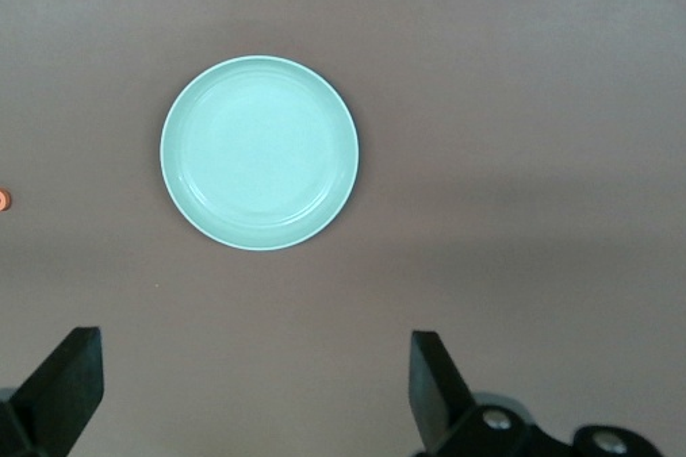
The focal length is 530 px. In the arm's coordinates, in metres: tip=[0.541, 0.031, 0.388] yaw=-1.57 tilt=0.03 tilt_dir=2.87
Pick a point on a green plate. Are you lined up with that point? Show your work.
Green plate: pixel (260, 142)
Spot straight below the gripper: (284, 155)
Error right in the picture ≈ -0.025 m
Error up in the picture ≈ 0.013 m
Picture right, in the arm's axes = (cos(yaw), sin(yaw)) = (cos(-1.57), sin(-1.57)) = (0.001, -1.000)
Picture up, in the arm's axes = (-sin(yaw), cos(yaw)) = (1.000, 0.001)
Move = error right × picture right + error up × picture up = -0.025 × (0.001, -1.000) + 0.013 × (1.000, 0.001) = (0.013, 0.025) m
Target = tip + move = (0.541, 0.031) + (0.013, 0.025) = (0.554, 0.056) m
Distance to move = √(0.013² + 0.025²) = 0.028 m
Lined up (within 0.02 m)? 0.028 ≥ 0.02, so no
